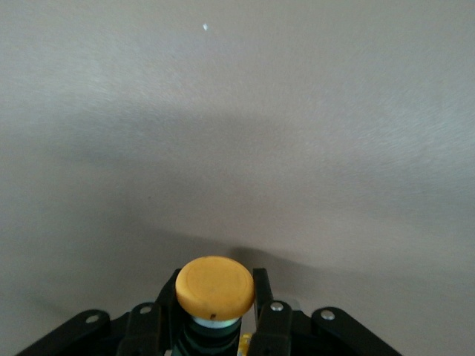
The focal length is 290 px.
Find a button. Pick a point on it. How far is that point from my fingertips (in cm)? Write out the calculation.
Where the fingertips would meet: at (220, 283), depth ≈ 16.4 cm
Button: at (216, 288), depth ≈ 12.9 cm
Forward = object depth − fingertip depth = 12.9 − 16.4 = -3.5 cm
Right of the fingertips ≈ 0.0 cm
Down from the fingertips ≈ -1.0 cm
Straight-line distance = √(forward² + right² + down²) = √((-3.5)² + 0.0² + (-1.0)²) = 3.6 cm
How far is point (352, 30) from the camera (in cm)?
14.6
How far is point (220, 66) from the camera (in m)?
0.157
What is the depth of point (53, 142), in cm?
17.7
